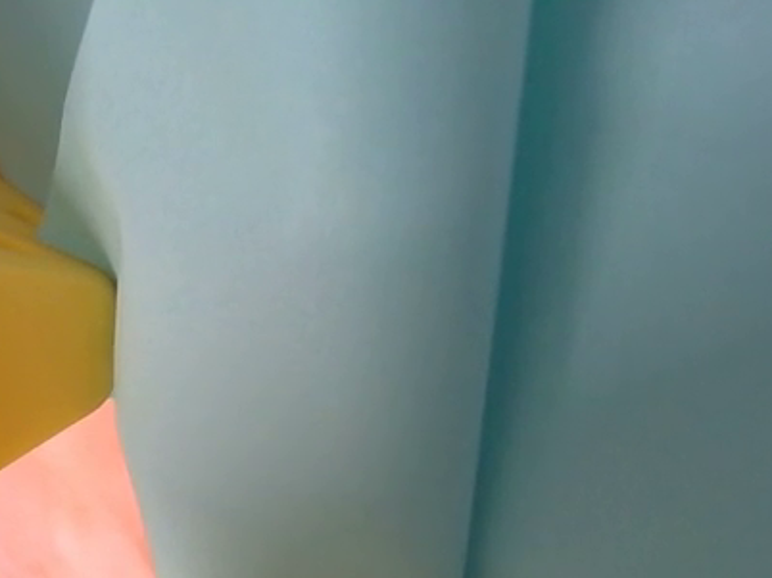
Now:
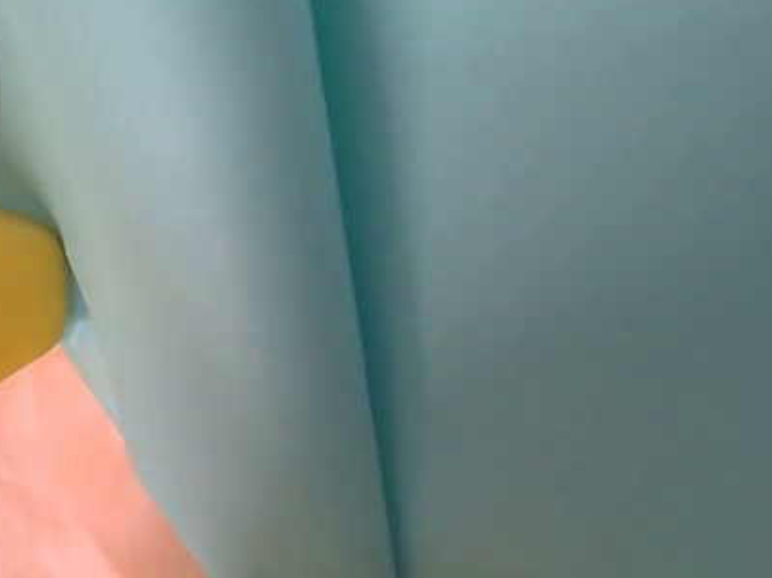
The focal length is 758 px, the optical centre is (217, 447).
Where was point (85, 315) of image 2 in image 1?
moved
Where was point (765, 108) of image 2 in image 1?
out of view
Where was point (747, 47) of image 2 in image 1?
out of view
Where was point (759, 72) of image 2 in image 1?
out of view
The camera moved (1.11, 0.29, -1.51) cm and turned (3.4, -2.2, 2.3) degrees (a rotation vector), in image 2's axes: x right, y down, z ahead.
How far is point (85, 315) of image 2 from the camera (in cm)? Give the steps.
Same point in image 1: it moved, so can't triangulate
Depth ≈ 10.0 cm
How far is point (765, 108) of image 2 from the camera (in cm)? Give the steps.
Same point in image 1: out of view, so can't triangulate
Depth ≈ 4.7 cm
